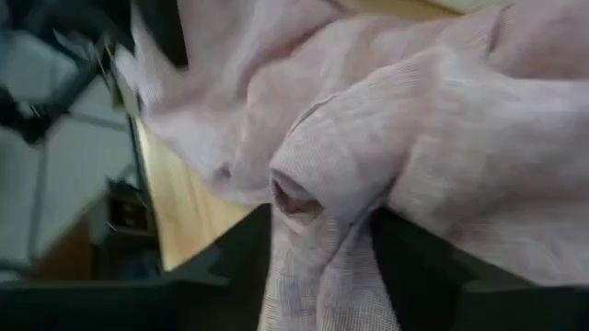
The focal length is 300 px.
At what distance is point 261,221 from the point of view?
9.0 centimetres

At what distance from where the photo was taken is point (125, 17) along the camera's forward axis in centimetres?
21.0

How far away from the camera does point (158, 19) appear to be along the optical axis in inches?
7.76

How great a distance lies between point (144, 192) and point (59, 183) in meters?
2.455

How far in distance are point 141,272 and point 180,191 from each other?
0.087 meters

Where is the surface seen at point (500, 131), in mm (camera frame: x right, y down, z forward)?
(55, -10, 80)

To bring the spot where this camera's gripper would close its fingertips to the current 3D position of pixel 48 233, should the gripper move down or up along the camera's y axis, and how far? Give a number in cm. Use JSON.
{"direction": "down", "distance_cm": 43.6}

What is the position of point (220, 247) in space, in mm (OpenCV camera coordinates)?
(-18, 19, 72)

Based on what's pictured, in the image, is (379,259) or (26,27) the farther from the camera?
(26,27)

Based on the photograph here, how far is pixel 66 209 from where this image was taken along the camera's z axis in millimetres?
1994

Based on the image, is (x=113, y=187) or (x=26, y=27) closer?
(x=26, y=27)

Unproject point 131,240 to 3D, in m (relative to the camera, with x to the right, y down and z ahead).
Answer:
(-0.157, 0.070, 0.282)

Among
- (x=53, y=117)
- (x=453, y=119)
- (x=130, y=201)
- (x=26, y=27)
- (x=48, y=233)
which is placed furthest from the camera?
(x=48, y=233)

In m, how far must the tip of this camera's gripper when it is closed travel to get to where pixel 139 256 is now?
0.261

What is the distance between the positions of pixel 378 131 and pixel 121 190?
32.4cm

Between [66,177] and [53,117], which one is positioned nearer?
[53,117]

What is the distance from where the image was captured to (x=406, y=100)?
8.8cm

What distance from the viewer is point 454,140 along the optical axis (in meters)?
0.083

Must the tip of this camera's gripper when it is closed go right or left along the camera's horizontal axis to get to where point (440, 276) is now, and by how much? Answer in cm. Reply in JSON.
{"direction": "right", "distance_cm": 2.1}

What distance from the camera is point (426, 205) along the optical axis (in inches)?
3.47

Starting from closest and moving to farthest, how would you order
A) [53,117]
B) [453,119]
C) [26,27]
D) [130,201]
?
[453,119] → [26,27] → [130,201] → [53,117]

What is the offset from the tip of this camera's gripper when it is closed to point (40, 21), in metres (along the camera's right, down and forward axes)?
(-0.200, -0.126, 0.110)

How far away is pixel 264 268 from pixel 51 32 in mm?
273

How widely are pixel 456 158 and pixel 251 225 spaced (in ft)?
0.199

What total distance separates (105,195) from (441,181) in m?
0.308

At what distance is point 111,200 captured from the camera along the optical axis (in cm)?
28.8

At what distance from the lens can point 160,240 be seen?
0.987ft
